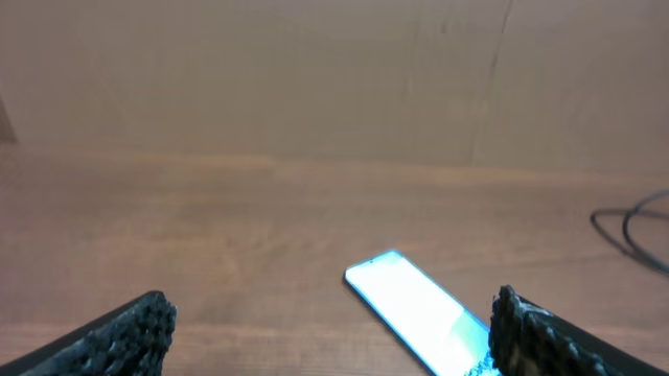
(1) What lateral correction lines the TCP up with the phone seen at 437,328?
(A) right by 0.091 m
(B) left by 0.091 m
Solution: (A) right by 0.091 m
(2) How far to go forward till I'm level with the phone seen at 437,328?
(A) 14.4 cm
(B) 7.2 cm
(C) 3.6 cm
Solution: (A) 14.4 cm
